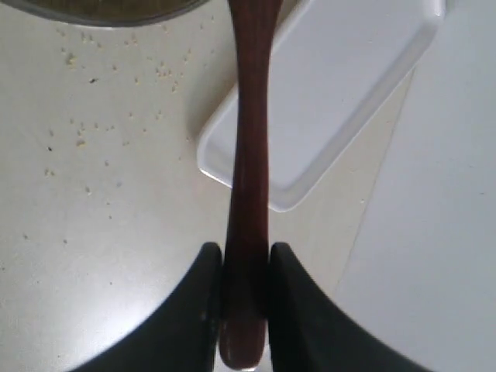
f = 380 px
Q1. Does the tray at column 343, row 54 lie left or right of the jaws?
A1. Going by the photo, right.

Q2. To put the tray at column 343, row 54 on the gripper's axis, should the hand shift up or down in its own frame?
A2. Move the gripper up.

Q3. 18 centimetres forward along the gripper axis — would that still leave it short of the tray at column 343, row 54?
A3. Yes.

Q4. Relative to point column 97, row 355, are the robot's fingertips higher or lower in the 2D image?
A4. In the 2D image, the robot's fingertips appear higher than point column 97, row 355.

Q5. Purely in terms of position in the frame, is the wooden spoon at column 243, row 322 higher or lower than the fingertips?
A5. In the frame, the wooden spoon at column 243, row 322 appears lower than the fingertips.

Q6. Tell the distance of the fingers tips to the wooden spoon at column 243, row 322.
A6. About 0.018 metres from the wooden spoon at column 243, row 322.

